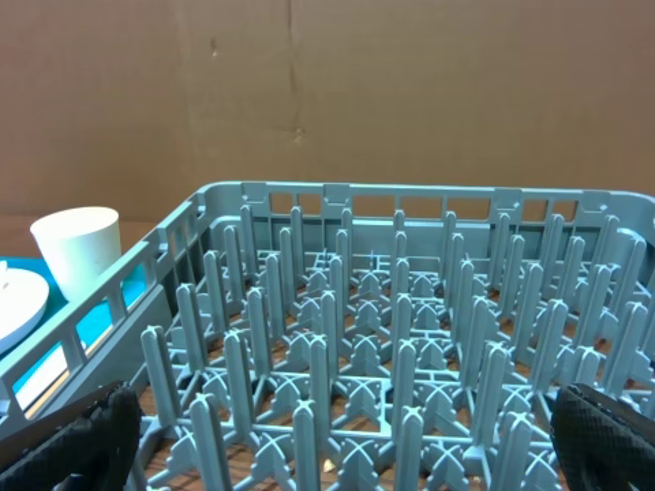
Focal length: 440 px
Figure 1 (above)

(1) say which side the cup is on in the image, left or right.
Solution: left
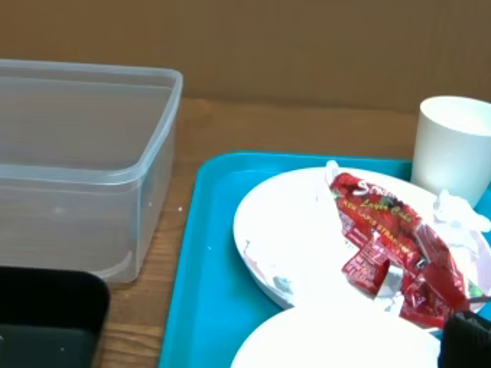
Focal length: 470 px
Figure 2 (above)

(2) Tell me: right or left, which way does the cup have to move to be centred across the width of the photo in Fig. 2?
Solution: left
